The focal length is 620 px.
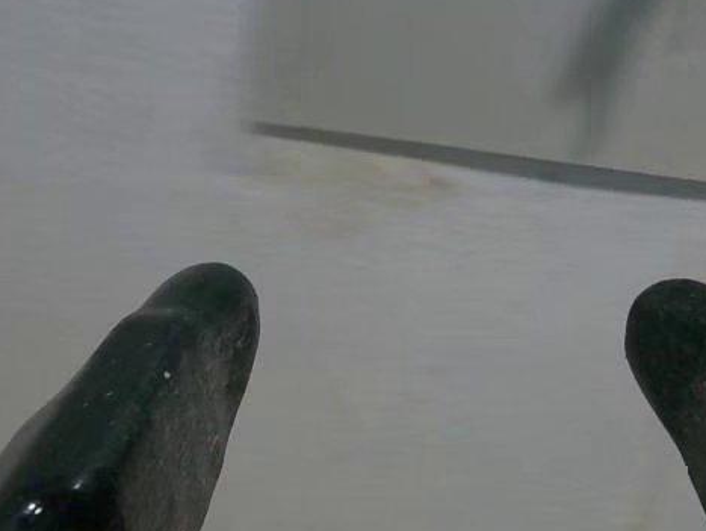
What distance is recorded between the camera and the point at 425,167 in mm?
273

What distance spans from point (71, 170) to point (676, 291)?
0.26m

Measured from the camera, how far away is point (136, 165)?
0.28m

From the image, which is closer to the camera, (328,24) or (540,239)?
(328,24)

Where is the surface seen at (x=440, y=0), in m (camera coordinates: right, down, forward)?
(0.034, -0.104, 0.235)

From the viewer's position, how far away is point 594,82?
250 mm

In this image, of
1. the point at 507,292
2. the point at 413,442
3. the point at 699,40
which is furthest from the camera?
the point at 413,442

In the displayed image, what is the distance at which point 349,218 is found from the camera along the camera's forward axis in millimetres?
287

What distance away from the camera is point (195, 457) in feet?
0.26

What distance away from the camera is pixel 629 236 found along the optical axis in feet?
0.95

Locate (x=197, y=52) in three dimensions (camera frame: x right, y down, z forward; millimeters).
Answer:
(-63, -86, 249)

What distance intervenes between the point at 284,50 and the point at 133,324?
19.3 cm

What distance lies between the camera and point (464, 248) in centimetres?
29.5

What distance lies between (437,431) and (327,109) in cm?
19.9

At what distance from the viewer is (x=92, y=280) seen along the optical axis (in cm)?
30.6

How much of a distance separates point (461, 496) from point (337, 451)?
88 mm

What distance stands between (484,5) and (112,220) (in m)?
0.19

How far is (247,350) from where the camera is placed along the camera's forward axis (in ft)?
0.32

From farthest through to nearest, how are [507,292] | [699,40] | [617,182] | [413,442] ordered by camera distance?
[413,442] > [507,292] > [617,182] > [699,40]

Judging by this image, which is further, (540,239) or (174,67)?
(540,239)

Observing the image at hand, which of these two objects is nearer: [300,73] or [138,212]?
[300,73]

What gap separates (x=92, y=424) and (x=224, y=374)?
1.04 inches

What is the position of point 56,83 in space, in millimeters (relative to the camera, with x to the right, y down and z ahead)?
(-122, -75, 258)
